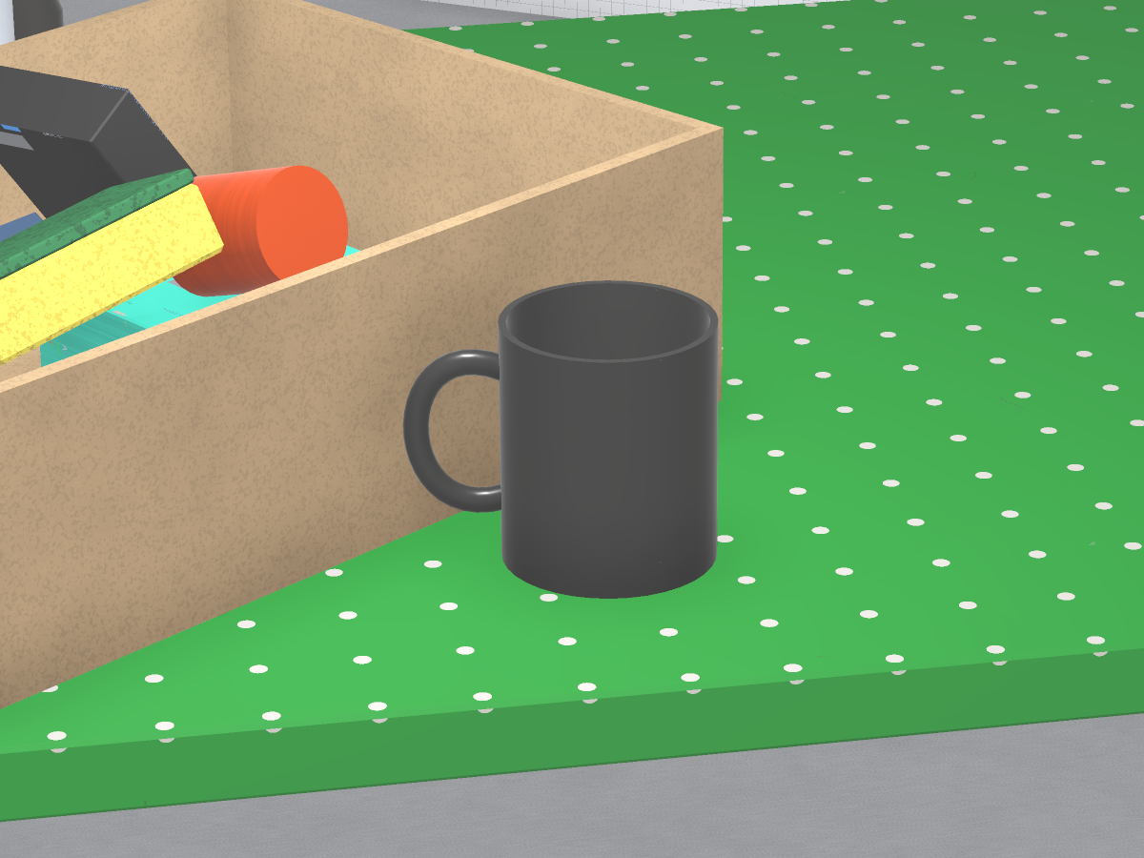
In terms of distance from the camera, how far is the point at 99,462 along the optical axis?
5.113 ft

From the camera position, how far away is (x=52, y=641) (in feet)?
5.137

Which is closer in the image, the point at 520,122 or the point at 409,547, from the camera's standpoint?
the point at 409,547

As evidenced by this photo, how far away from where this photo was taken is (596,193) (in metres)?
1.717

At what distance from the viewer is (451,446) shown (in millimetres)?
1695

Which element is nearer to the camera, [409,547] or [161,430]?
[161,430]

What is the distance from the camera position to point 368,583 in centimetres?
164.9

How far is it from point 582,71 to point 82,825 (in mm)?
1401

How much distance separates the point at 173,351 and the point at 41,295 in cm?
10.0

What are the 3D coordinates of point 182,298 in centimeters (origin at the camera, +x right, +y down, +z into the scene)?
(-15.8, -5.3, 176.0)

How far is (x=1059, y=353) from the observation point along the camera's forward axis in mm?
1855

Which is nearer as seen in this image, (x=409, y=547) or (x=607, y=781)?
(x=409, y=547)

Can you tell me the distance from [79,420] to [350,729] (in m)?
0.146

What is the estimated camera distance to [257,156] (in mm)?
1964

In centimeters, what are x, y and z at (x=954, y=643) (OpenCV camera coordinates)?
(14.1, 7.9, 159.8)

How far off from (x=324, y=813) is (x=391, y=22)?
6.667 ft

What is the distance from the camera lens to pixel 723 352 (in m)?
1.859
